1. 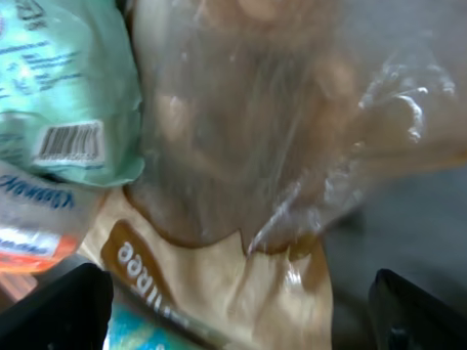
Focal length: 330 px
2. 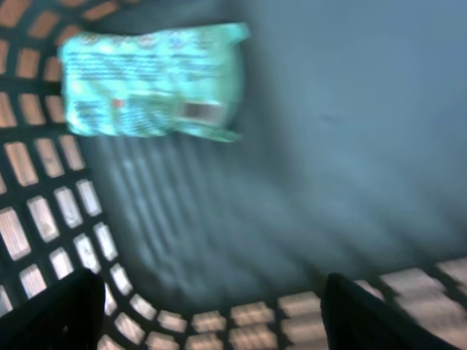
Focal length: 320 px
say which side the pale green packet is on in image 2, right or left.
left

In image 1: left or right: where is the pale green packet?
left

